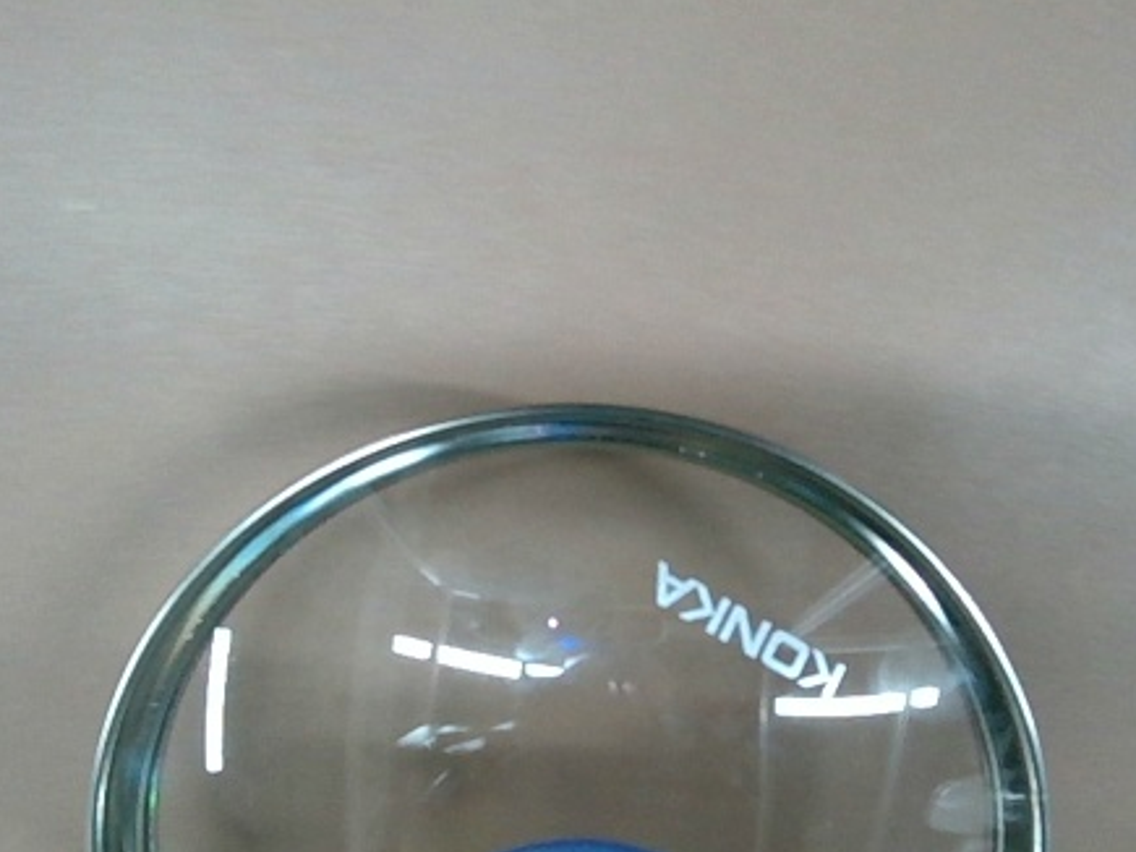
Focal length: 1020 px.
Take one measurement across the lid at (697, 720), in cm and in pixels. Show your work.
Actual size: about 16.9 cm
Edge pixels: (114, 707), (1033, 729)
Size in pixels = sqrt((1033 - 114)^2 + (729 - 707)^2) = 919 px
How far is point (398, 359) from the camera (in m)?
0.20
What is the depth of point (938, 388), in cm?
21.5
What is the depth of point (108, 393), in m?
0.19
